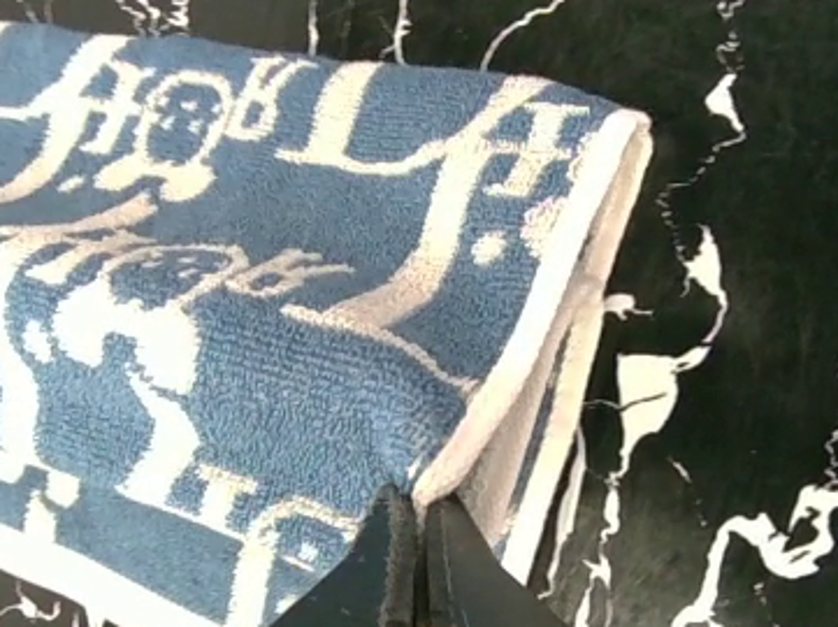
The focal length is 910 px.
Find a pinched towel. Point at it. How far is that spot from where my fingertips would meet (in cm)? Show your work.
Where the fingertips would meet: at (420, 512), depth ≈ 14.9 cm
Pinched towel: at (126, 307), depth ≈ 16.2 cm
Forward = object depth - fingertip depth = 16.2 - 14.9 = 1.3 cm
Right of the fingertips ≈ -5.3 cm
Down from the fingertips ≈ -3.5 cm
Total distance = √(forward² + right² + down²) = √(1.3² + (-5.3)² + (-3.5)²) = 6.5 cm
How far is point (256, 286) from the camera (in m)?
0.166
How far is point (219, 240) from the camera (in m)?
0.191
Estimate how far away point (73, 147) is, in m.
0.222
